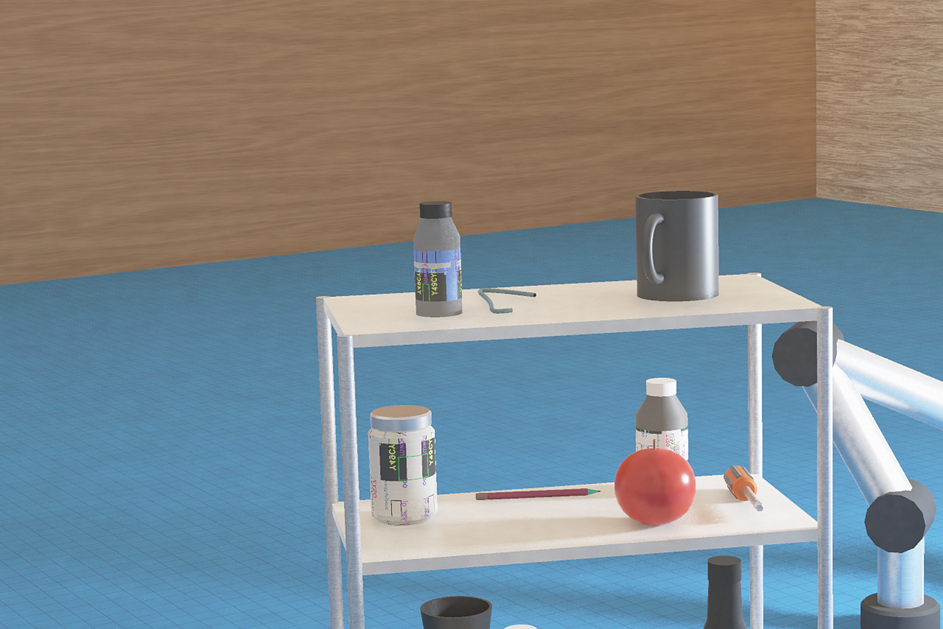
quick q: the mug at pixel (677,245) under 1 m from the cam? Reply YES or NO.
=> NO
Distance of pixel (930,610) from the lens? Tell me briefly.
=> Measured from the camera, pixel (930,610) is 2.3 m away.
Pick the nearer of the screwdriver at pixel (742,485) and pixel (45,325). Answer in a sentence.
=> Between the screwdriver at pixel (742,485) and pixel (45,325), the one closer to the camera is the screwdriver at pixel (742,485).
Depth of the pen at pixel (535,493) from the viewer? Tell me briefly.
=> The pen at pixel (535,493) sits 2.1 m from the camera.
